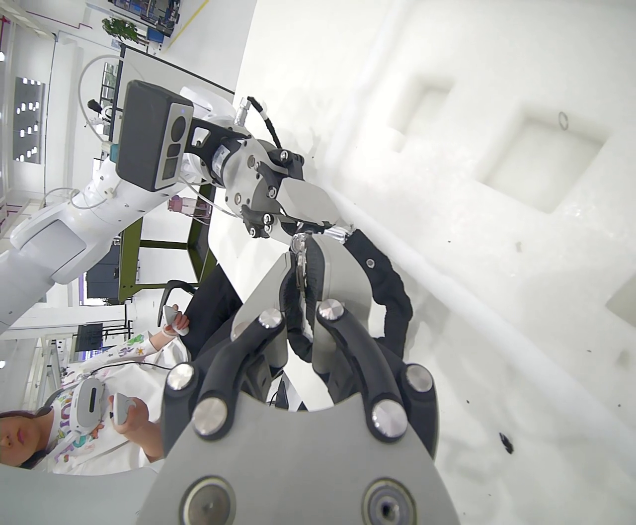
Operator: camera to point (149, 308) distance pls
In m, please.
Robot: 4.20 m.
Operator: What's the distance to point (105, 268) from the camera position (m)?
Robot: 4.26 m.
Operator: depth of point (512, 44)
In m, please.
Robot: 0.13 m.
